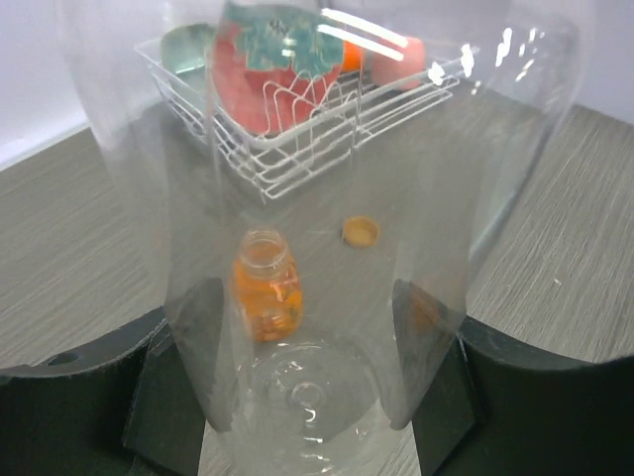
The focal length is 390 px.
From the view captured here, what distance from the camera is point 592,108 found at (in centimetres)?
61.4

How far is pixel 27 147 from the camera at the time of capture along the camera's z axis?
529mm

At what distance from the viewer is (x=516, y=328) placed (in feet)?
1.225

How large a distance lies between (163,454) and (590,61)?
0.748 m

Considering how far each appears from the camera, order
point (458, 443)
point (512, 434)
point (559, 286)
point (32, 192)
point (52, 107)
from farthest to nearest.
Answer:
1. point (52, 107)
2. point (32, 192)
3. point (559, 286)
4. point (458, 443)
5. point (512, 434)

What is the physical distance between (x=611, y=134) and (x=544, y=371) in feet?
2.227

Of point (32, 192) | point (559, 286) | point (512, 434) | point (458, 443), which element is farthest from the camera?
point (32, 192)

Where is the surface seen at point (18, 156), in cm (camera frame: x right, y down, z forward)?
(-40.6, -11.4, 52.0)

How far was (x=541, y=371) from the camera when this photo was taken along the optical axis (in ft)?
0.187

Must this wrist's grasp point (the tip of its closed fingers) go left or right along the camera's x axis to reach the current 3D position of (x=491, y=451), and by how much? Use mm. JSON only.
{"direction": "right", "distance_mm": 36}

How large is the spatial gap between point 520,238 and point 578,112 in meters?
0.313

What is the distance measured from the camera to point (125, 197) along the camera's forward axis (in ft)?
1.521

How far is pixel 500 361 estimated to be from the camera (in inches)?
2.77

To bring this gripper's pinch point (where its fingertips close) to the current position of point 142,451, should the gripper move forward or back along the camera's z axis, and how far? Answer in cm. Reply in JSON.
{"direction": "back", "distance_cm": 7.2}

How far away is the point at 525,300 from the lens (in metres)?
0.392

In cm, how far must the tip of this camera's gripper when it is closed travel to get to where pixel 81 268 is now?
35.9

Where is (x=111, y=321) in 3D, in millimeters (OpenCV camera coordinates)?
(-199, 78, 371)

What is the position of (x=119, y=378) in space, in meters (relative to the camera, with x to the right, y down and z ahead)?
(-0.035, 0.024, 0.068)

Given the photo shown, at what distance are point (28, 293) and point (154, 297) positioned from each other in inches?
5.05

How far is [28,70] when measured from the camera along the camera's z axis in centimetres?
49.2

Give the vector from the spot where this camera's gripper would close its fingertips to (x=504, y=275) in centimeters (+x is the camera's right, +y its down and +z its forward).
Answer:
(20.2, 1.9, 26.3)

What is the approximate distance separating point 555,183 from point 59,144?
26.50 inches

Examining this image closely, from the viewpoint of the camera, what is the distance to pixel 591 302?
0.392 m

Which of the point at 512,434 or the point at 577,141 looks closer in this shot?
the point at 512,434

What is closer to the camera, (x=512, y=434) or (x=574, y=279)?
(x=512, y=434)

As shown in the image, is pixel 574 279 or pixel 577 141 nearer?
pixel 574 279

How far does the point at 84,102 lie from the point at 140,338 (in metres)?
0.582
